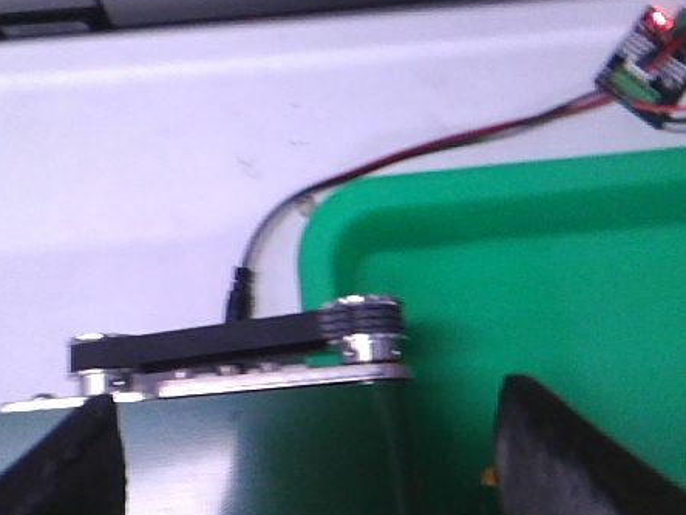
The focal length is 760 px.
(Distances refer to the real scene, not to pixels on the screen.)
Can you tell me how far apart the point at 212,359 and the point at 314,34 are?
0.559 ft

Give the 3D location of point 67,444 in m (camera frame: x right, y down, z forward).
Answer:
(-0.034, 0.023, 0.092)

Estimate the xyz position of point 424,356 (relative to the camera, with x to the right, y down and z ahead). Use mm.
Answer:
(32, 39, 302)

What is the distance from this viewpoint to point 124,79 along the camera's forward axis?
34.0cm

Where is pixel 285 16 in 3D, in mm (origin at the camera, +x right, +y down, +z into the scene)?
(-27, -113, 354)

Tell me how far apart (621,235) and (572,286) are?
3.1cm

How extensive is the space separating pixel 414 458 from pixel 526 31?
0.688 feet

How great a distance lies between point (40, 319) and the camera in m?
0.301

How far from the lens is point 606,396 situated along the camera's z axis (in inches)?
11.97

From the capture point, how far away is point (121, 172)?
0.324 metres

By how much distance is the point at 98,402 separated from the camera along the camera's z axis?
0.344 feet

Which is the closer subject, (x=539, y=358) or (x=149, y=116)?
(x=539, y=358)

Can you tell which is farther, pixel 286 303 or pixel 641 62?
pixel 641 62

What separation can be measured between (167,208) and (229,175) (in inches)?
1.18

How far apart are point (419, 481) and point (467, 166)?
14.6 cm

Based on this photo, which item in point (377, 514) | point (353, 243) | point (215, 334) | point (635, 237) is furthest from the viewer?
point (635, 237)

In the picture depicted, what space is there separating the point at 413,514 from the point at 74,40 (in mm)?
256

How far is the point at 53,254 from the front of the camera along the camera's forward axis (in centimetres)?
31.1

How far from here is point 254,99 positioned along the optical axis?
1.109ft

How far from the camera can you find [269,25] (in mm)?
351

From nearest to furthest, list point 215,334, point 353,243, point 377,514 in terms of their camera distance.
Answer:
1. point 377,514
2. point 215,334
3. point 353,243

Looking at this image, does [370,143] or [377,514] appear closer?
[377,514]

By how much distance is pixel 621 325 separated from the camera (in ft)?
1.023
